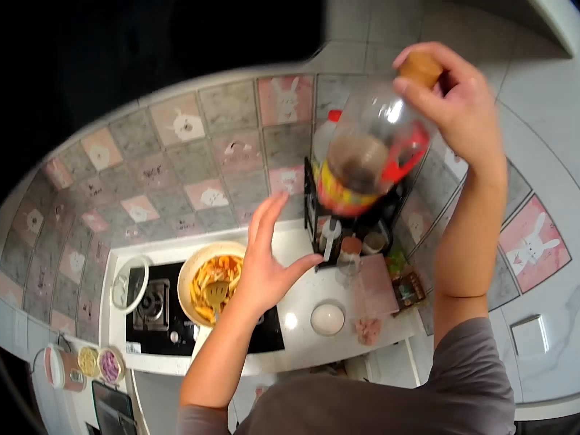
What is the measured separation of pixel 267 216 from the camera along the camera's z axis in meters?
0.279

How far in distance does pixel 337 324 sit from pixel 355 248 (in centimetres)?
29.2

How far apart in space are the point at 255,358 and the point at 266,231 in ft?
2.001

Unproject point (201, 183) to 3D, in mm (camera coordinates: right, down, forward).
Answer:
(-299, -112, 700)

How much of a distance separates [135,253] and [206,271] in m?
0.483

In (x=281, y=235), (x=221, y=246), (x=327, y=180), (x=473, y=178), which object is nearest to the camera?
(x=473, y=178)

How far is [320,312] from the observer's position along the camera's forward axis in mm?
716

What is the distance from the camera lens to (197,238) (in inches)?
37.00

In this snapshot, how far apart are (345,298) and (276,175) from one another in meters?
0.501

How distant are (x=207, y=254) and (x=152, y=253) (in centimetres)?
37.0

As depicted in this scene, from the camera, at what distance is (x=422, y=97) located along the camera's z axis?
13.5 centimetres

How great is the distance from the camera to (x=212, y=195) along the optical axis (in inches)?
29.73

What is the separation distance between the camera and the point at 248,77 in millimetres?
457

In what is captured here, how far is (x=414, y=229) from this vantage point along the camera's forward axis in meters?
0.651

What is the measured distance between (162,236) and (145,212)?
17.9cm

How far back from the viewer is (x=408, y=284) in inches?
26.97

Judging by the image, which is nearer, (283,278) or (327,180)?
(283,278)

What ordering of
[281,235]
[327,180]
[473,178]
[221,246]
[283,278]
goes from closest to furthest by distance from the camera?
1. [473,178]
2. [283,278]
3. [327,180]
4. [221,246]
5. [281,235]

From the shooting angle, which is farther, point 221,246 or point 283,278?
point 221,246

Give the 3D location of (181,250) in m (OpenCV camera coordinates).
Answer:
(-0.504, 0.152, 0.938)

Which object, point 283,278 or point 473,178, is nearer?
point 473,178

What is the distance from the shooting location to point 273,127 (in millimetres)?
592

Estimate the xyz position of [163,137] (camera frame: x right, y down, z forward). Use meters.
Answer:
(-0.364, -0.224, 0.532)
